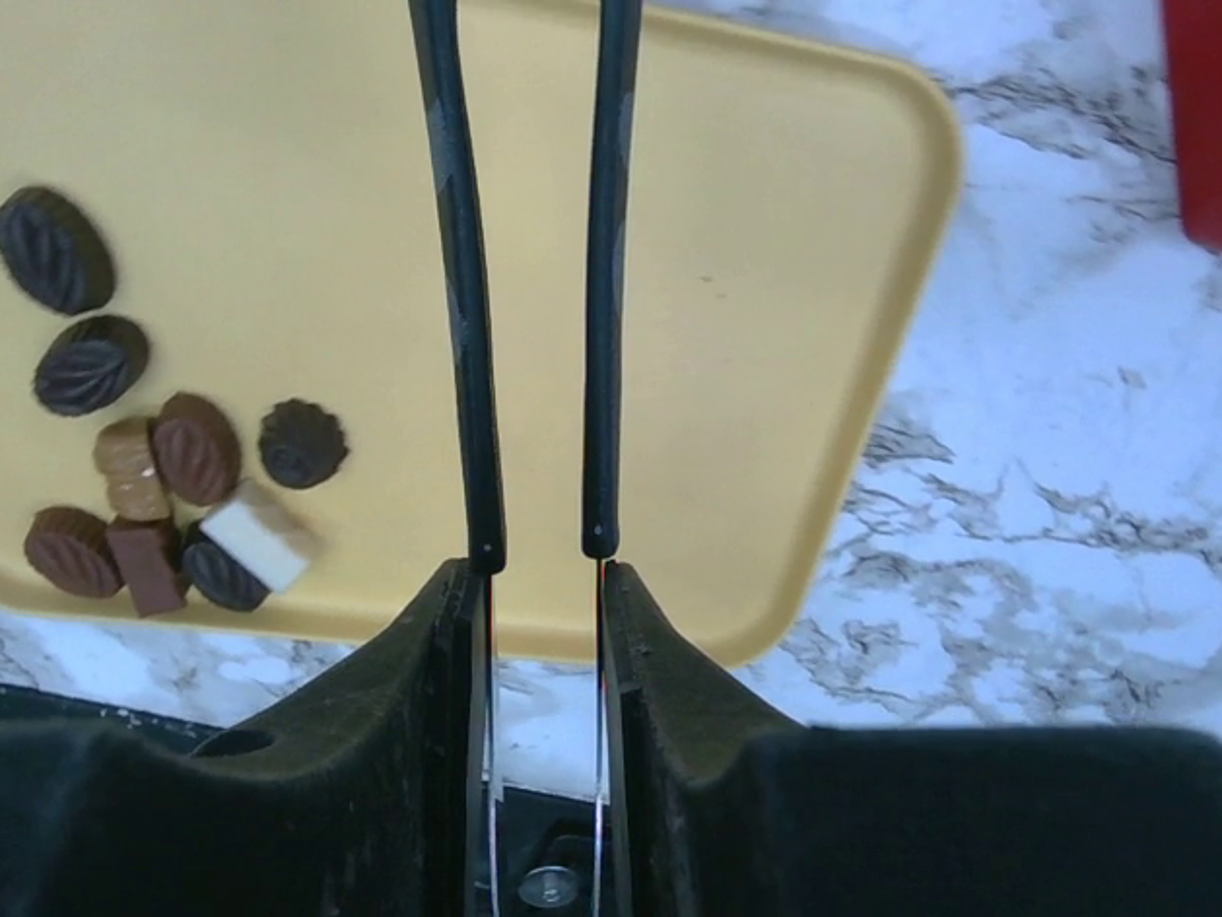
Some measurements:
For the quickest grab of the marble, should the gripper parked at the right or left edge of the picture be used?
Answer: right
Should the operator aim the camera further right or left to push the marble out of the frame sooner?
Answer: left
